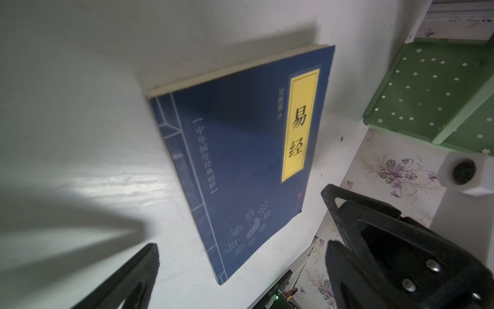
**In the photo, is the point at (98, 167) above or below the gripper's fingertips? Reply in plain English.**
The point at (98, 167) appears above the gripper's fingertips in the photo.

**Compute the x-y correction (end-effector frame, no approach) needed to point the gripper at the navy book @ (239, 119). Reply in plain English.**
Needs 0.3 cm left and 5.9 cm up to point at the navy book.

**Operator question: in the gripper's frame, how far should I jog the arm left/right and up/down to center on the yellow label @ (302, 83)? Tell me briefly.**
Shift 4.1 cm right and 7.4 cm up.

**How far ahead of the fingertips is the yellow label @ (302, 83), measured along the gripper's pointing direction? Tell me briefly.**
6.7 cm more.

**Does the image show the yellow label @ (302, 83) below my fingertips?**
No.

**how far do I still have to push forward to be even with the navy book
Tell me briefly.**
3.3 cm in the pointing direction.

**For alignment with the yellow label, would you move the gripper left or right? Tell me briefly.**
Right!

